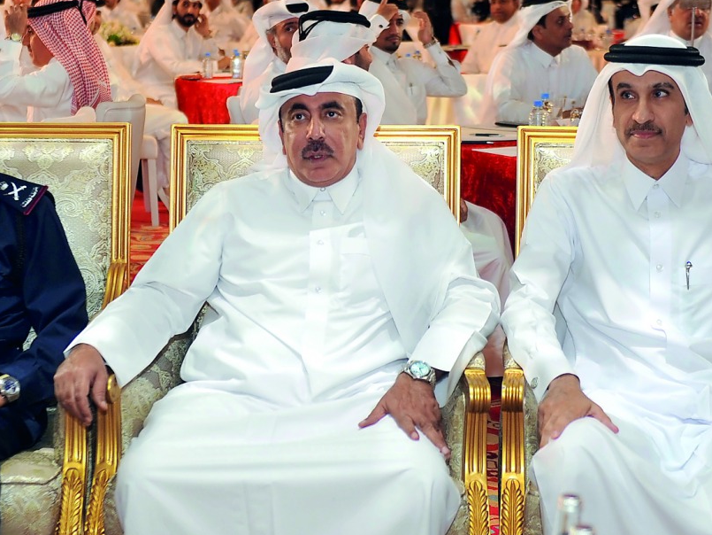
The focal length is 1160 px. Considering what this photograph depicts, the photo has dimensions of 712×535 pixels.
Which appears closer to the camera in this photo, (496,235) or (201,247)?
(201,247)

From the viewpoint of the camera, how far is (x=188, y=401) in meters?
2.75

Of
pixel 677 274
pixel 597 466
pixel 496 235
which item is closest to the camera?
pixel 597 466

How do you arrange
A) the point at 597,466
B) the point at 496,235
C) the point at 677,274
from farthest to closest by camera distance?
the point at 496,235, the point at 677,274, the point at 597,466

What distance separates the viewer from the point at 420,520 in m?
2.38

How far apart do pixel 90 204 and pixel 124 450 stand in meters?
0.85

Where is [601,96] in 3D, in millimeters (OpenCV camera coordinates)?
(623, -434, 2961)

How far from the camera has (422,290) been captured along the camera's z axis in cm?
291

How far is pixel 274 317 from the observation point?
289 centimetres

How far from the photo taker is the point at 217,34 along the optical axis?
13.8 m

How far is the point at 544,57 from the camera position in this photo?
6300 millimetres

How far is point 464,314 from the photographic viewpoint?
273 cm

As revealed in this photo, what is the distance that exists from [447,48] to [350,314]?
31.7ft

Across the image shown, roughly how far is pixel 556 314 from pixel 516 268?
0.21 meters

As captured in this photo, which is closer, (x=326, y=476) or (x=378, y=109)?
(x=326, y=476)

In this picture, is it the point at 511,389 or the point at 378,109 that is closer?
the point at 511,389

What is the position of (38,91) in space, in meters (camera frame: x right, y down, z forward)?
(-1.58, -0.88, 5.69)

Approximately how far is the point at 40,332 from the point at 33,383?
17 cm

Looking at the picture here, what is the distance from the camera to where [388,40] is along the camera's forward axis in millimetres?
6045

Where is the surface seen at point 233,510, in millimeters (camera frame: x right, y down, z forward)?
(-262, 516, 2457)

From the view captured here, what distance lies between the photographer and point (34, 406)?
2.78 meters

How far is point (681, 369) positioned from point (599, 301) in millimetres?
256

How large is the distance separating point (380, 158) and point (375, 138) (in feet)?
0.78
